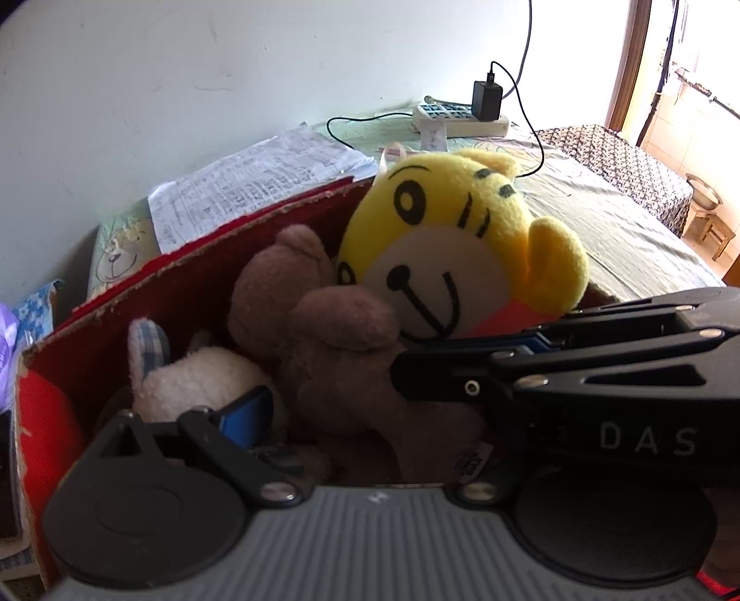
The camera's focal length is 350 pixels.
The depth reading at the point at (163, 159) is 44 centimeters.
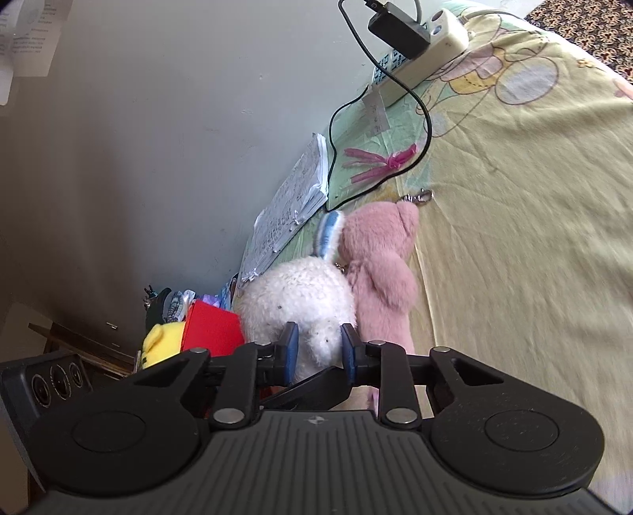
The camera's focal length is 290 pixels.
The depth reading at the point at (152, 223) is 82 centimeters.
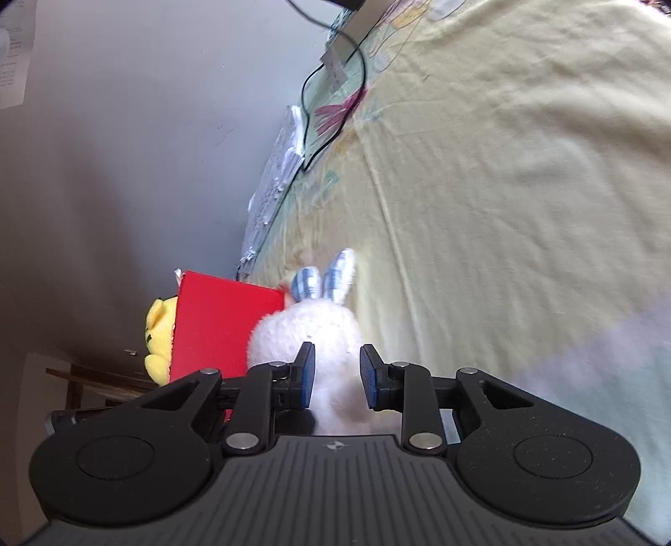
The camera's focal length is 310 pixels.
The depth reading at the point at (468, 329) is 13 centimeters.
